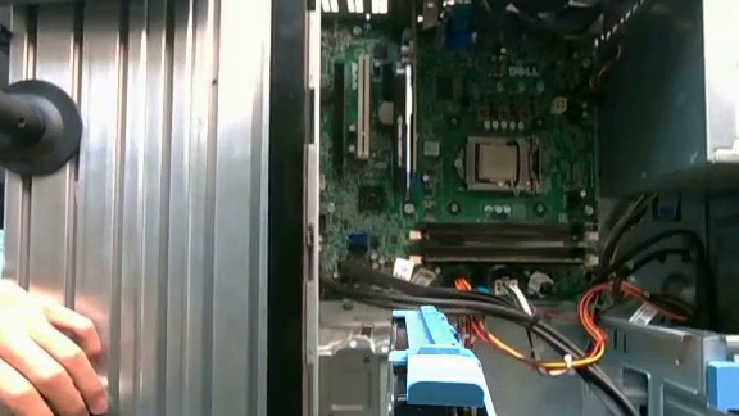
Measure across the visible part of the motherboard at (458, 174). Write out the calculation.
Actual size: about 21.4 cm
Opposite edges: (457, 267), (460, 9)
Size in the image = sqrt((460 - 457)^2 + (267 - 9)^2) = 258 px
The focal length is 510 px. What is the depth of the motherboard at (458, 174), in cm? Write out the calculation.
Distance = focal length * actual size / size in the image = 510 * 21.4 / 258 = 42.3 cm
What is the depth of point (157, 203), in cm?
44.3
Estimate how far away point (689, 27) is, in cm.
32.1
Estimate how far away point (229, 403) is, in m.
0.439
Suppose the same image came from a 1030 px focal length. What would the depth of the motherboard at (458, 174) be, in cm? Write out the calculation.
Distance = focal length * actual size / size in the image = 1030 * 21.4 / 258 = 85.4 cm
